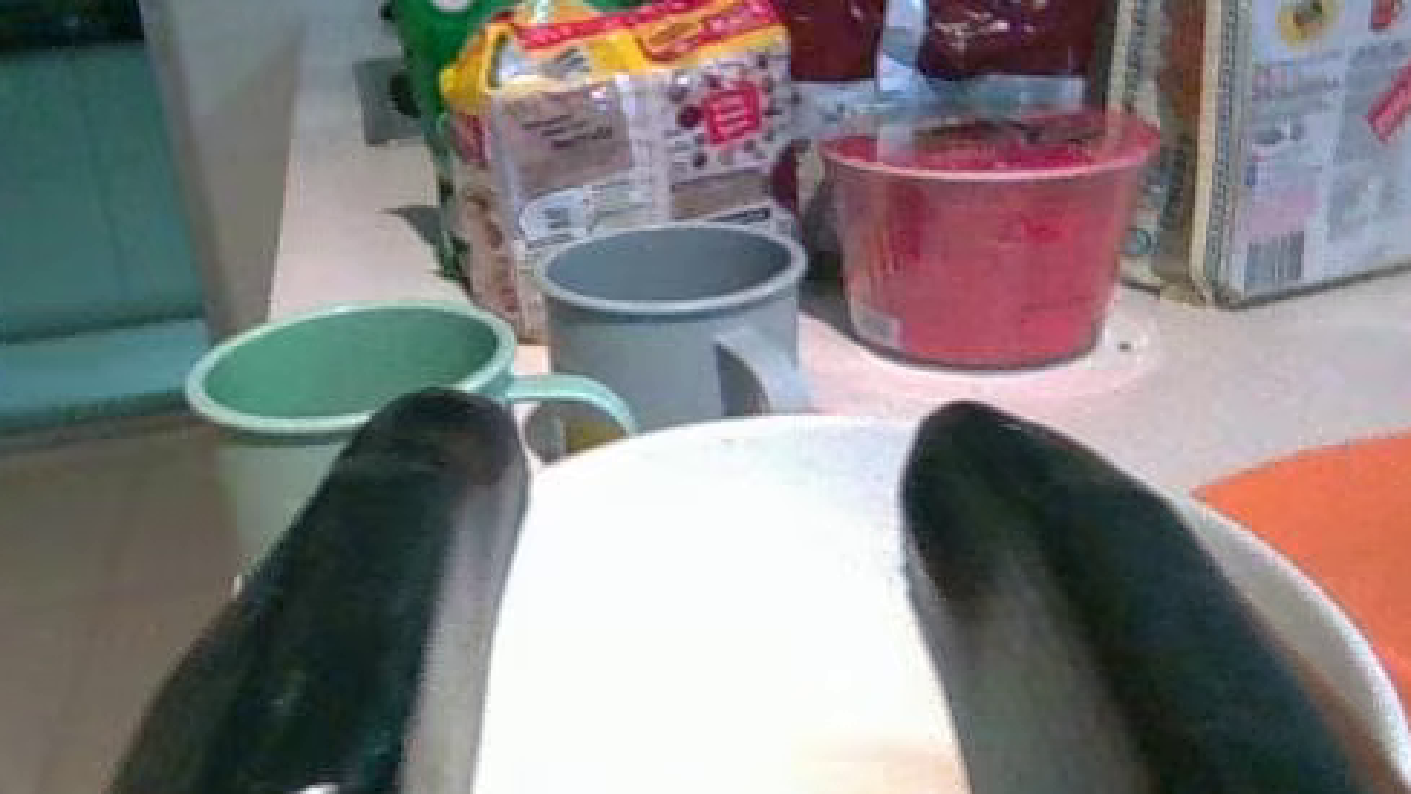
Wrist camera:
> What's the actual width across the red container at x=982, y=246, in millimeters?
approx. 104 mm
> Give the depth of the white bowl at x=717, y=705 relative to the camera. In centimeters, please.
approx. 25.0 cm
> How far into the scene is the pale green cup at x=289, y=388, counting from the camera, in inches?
approx. 13.1 in
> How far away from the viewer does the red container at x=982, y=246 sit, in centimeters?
approx. 43.2 cm
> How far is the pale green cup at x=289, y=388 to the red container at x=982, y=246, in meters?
approx. 0.253 m
